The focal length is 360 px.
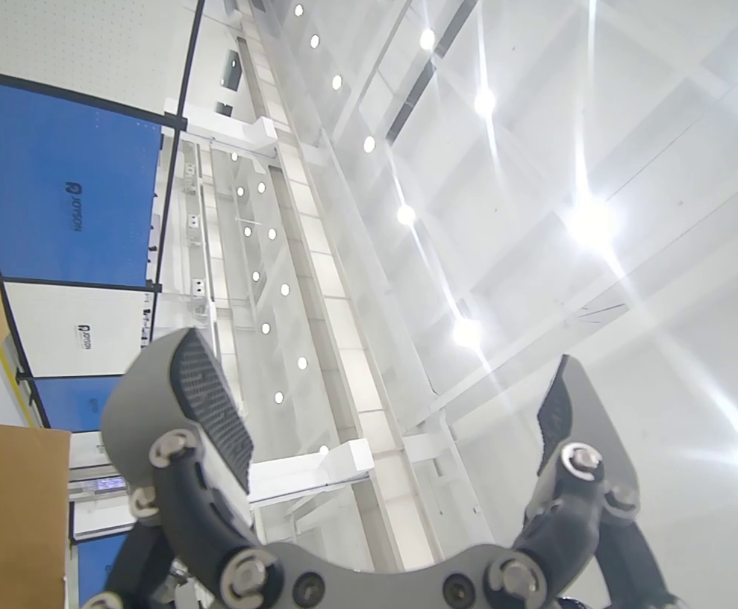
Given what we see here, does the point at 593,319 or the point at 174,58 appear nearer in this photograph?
the point at 174,58

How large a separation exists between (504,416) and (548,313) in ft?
4.074

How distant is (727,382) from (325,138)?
669.2 cm

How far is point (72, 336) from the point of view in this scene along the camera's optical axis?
3.095 metres

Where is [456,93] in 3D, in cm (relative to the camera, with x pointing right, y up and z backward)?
(108.7, 263.7, -460.0)

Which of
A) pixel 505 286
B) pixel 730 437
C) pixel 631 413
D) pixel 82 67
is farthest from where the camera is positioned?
pixel 505 286

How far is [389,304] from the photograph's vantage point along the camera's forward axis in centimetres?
536.5

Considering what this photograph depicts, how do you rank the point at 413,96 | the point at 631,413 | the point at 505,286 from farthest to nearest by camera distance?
the point at 413,96 → the point at 505,286 → the point at 631,413

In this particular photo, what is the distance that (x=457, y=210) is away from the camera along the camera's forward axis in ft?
15.145

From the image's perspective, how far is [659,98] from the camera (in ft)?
9.661

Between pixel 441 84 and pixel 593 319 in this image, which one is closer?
pixel 593 319

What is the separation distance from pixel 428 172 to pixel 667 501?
4.546 meters

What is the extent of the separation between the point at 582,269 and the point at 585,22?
7.914 feet

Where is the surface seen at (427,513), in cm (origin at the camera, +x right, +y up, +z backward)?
(81.6, -290.7, -463.9)

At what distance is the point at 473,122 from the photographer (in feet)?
14.471

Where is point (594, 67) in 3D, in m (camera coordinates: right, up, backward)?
(2.137, 2.274, -3.366)

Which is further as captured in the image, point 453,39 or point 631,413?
point 453,39

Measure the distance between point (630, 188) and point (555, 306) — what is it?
125.3 centimetres

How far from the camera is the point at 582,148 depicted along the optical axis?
136.79 inches

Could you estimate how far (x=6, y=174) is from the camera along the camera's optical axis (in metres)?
2.032

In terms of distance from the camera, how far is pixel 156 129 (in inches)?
83.40

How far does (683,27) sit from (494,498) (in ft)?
16.217

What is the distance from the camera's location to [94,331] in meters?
3.120
